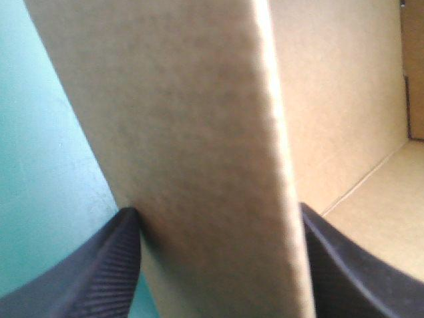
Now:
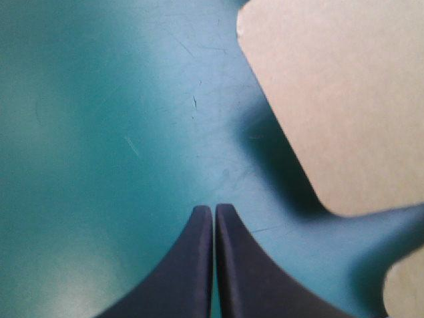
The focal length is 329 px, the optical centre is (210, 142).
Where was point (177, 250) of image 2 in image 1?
on the gripper
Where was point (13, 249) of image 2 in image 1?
out of view
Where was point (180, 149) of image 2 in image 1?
out of view
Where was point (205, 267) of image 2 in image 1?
on the gripper
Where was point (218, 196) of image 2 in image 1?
out of view
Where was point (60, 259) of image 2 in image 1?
out of view
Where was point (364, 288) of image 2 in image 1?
out of view
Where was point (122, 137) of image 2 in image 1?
out of view
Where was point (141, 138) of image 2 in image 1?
out of view
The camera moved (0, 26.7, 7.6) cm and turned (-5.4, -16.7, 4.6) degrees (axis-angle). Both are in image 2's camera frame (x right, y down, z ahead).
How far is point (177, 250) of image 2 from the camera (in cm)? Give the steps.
Same point in image 1: it moves with the camera, so can't triangulate
Depth: about 8.6 cm
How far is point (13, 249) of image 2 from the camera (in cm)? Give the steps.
Same point in image 1: out of view, so can't triangulate
Depth: about 20.5 cm
